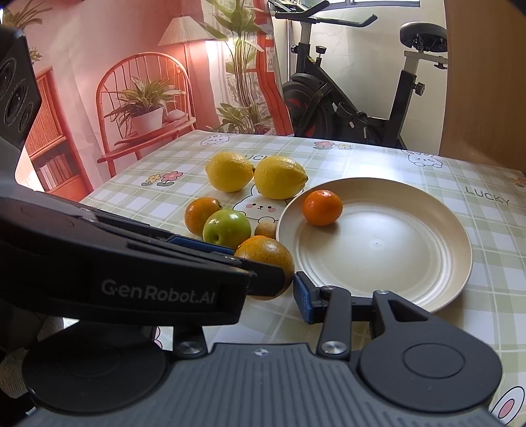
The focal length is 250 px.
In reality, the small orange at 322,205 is 3.7 cm wide.
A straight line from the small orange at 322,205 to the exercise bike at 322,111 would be 101.6 cm long.
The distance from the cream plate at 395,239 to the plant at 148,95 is 92.7 cm.
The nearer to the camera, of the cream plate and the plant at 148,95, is the cream plate.
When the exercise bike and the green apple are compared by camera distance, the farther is the exercise bike.
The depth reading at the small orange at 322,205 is 23.6 cm.
